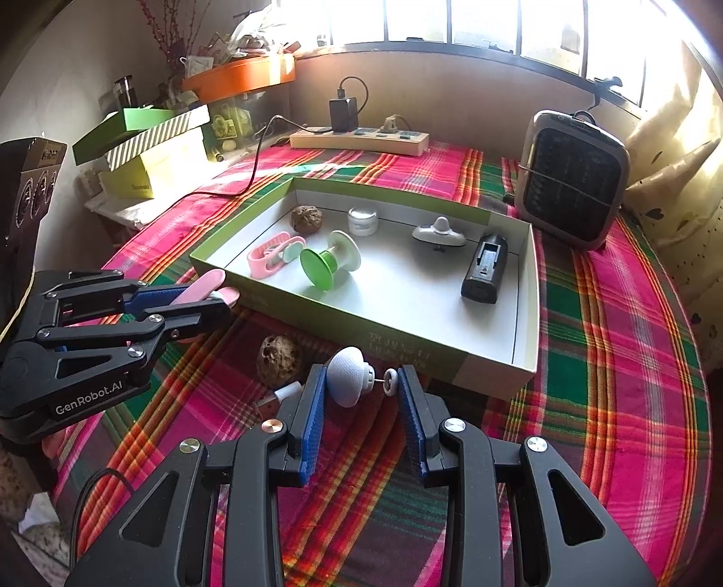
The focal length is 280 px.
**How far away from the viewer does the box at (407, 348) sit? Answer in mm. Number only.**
139

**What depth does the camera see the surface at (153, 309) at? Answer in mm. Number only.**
111

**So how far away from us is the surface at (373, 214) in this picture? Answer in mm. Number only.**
233

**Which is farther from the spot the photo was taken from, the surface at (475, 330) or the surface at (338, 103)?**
surface at (338, 103)

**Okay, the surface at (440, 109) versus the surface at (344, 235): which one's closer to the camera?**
surface at (344, 235)

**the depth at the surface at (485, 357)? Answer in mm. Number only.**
118

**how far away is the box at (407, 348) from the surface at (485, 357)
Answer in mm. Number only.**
40

